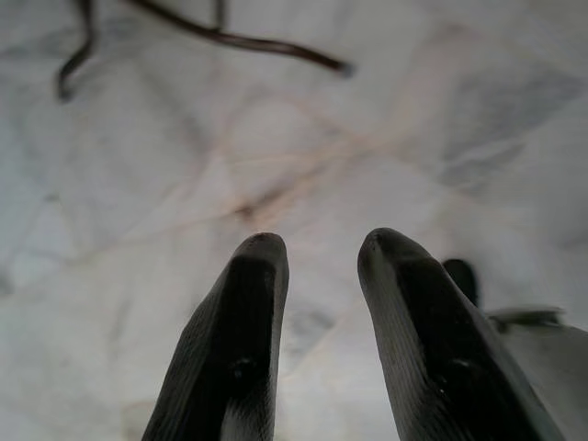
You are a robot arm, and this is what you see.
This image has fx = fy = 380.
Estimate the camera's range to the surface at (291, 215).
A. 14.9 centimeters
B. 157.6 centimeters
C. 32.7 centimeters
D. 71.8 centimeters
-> D
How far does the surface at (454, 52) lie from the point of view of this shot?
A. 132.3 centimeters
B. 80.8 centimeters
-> B
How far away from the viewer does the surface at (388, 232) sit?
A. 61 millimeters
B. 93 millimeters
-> B
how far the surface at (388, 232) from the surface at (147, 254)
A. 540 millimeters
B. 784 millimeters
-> B
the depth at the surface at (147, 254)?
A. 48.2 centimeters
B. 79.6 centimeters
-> B
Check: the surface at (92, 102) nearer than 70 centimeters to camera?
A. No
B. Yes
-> A
